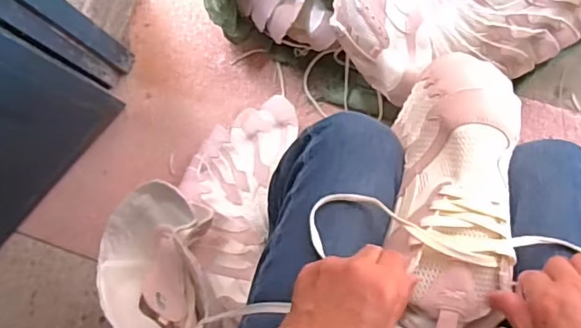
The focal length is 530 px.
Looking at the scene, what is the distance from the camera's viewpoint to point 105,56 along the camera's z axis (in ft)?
3.167

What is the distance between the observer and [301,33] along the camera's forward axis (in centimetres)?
88.2

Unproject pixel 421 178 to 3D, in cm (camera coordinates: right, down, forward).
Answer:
(11.3, 1.2, 44.8)

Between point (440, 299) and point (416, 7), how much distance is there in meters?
0.437

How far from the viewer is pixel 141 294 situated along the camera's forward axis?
2.404ft

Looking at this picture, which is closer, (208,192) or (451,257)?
(451,257)

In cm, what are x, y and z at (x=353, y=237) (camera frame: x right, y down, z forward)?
(5.3, 6.0, 44.1)

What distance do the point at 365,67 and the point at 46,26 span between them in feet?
1.518

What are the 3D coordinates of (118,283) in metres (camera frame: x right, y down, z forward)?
(-0.207, 0.147, 0.714)

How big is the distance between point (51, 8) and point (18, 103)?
0.143 metres

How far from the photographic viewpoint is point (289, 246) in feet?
1.512

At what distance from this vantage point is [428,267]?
1.364 feet

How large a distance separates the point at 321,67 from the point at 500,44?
0.334 meters

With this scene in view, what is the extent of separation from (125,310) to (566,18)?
0.705 meters

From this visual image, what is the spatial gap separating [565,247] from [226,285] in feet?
1.497

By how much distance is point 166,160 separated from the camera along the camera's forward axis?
3.233 ft

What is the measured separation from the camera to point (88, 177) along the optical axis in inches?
39.38

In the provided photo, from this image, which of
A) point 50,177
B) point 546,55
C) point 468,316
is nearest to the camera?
point 468,316

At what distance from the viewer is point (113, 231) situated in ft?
2.373

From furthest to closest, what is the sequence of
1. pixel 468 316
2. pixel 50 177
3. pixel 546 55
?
pixel 50 177 > pixel 546 55 > pixel 468 316

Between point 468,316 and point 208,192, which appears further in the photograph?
point 208,192

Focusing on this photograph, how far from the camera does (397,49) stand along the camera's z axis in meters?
0.723
